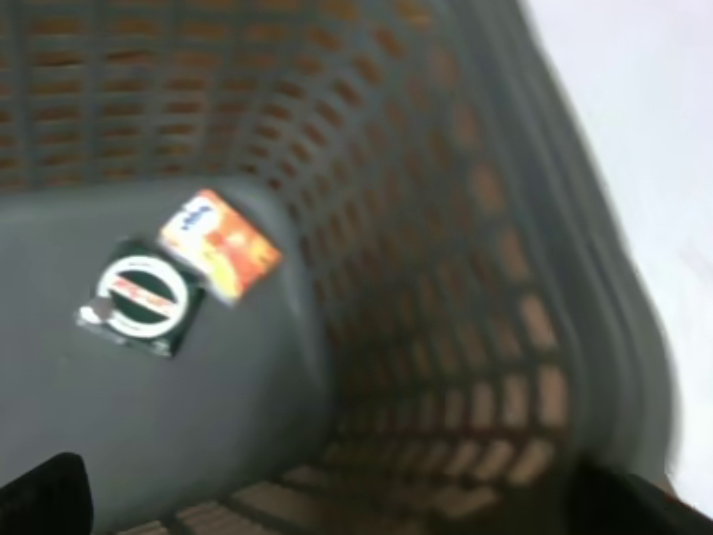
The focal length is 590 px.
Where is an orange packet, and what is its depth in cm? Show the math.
Position in the image: (223, 245)
Edge pixels: (180, 210), (258, 282)
Size in the image = √((258 − 180)² + (282 − 210)²) = 106 px
Physical size ≈ 7.7 cm
Depth = focal length × physical size / size in the image = 590 × 7.7 / 106 = 42.9 cm
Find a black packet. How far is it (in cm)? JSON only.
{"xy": [142, 298], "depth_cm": 40.0}
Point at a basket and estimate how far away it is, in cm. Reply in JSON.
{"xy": [607, 316], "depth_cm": 23.8}
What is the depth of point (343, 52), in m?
0.33
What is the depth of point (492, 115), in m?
0.27
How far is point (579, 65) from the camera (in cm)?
54.7
